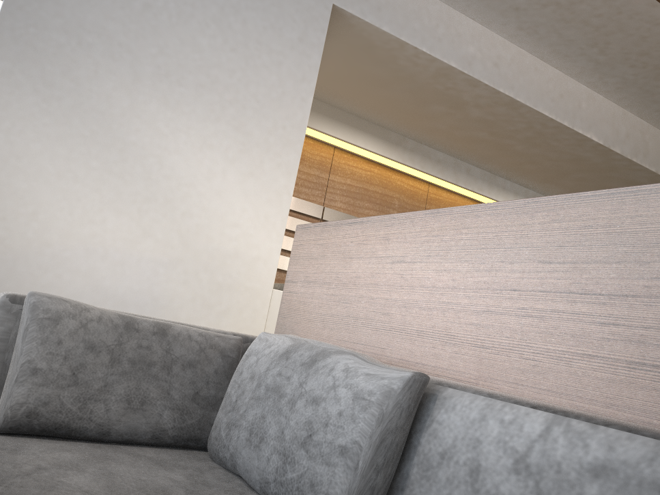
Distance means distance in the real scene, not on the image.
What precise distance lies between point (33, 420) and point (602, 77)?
3546 millimetres

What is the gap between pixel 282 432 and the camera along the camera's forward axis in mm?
1179

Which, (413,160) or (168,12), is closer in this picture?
(168,12)

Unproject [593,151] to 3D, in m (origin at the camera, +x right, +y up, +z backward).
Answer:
(1.76, 0.64, -3.98)

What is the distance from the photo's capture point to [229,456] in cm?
132

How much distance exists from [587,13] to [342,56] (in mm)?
1292

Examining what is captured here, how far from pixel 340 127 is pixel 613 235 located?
319 cm

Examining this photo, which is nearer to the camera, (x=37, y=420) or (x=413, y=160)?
(x=37, y=420)

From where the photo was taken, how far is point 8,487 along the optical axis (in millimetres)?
981

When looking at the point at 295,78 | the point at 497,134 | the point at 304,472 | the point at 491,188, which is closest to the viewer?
the point at 304,472

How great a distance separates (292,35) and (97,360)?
5.83ft

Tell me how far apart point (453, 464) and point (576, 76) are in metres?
3.30

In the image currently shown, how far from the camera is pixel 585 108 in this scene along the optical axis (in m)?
3.76

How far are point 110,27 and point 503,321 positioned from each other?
185 cm

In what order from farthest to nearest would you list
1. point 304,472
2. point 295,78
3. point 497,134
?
point 497,134, point 295,78, point 304,472

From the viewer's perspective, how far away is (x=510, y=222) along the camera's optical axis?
1.24m

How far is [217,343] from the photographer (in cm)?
160

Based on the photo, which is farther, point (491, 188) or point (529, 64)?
point (491, 188)

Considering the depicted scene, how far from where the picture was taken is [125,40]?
7.46ft

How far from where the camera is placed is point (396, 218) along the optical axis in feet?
5.17

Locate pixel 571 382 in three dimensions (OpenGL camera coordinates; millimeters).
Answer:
(411, -228, -1044)

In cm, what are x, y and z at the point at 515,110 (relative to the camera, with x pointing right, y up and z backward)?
(112, 82, -358)

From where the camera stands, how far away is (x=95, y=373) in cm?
140
